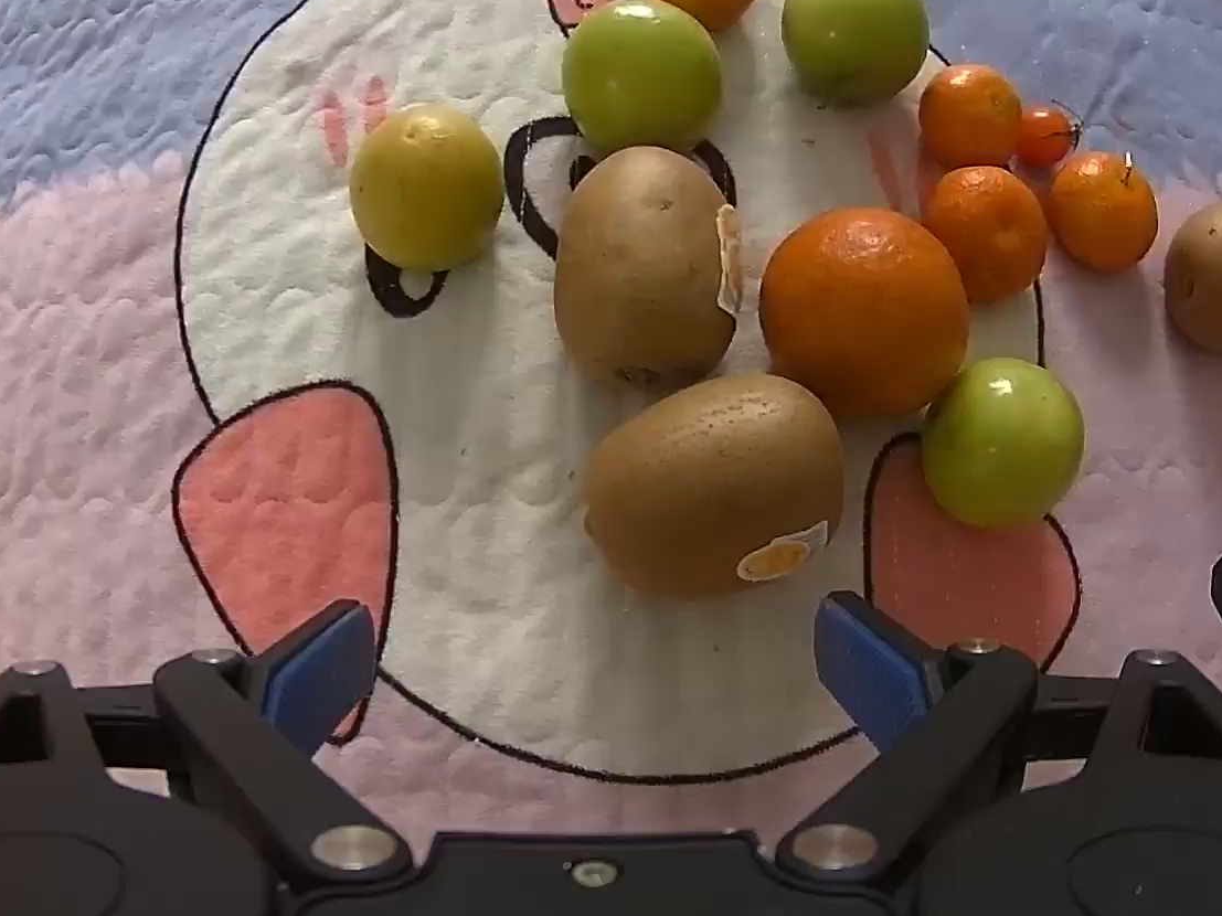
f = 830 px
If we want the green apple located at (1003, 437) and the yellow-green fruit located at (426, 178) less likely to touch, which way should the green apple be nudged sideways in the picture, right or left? right
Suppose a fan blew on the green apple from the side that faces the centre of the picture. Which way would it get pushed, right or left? right
